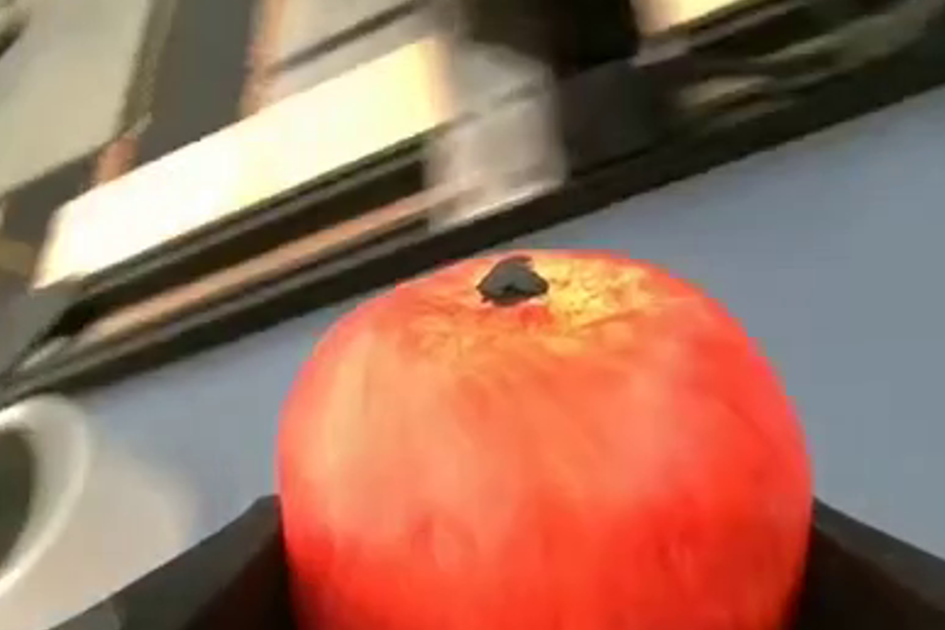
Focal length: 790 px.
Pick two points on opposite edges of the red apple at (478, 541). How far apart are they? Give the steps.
Physical size ≈ 5.8 cm
Edge pixels: (289, 566), (810, 499)
Apparent size = √((810 − 289)² + (566 − 499)²) = 525 px
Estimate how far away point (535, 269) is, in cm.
10.1
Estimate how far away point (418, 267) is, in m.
0.382
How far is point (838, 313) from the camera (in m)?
0.283
